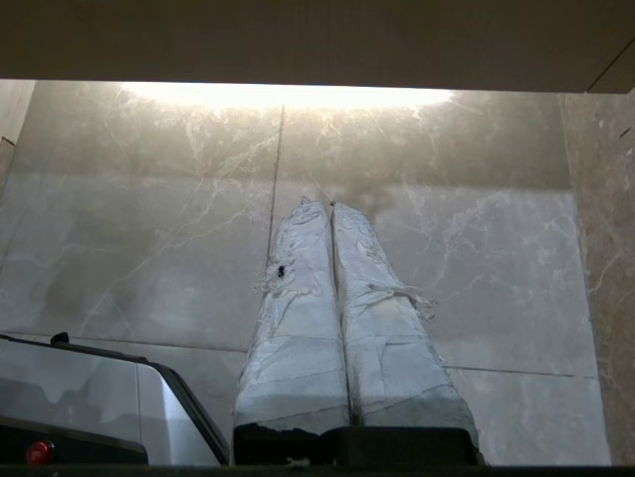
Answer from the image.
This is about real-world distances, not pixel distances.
Distance (the spot at <414, 94>, the spot at <504, 348>) - 0.512 metres.
the spot at <414, 94> or the spot at <35, 281> in front - The spot at <35, 281>.
the spot at <519, 348> compared to the spot at <256, 126>, nearer - The spot at <519, 348>.
the spot at <255, 105>–the spot at <256, 126> distance - 0.052 metres.
